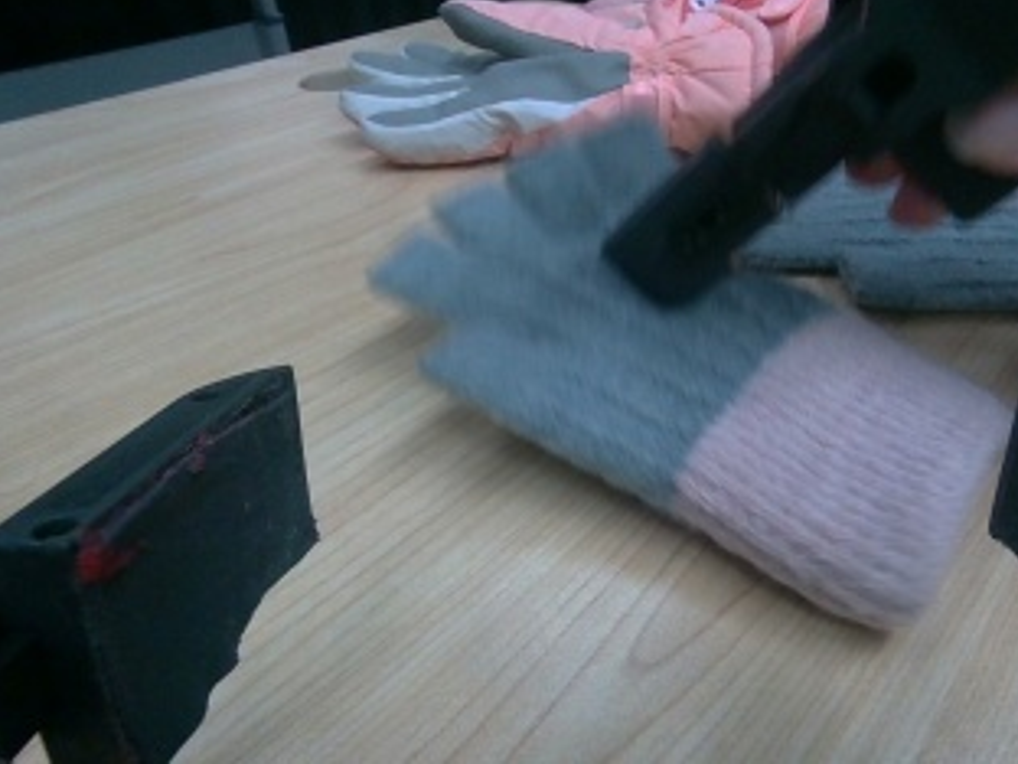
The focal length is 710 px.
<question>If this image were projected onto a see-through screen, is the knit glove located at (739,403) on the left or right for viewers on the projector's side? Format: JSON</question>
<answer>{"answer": "right"}</answer>
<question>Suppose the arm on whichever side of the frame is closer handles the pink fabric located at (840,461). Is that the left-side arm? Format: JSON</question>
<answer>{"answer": "no"}</answer>
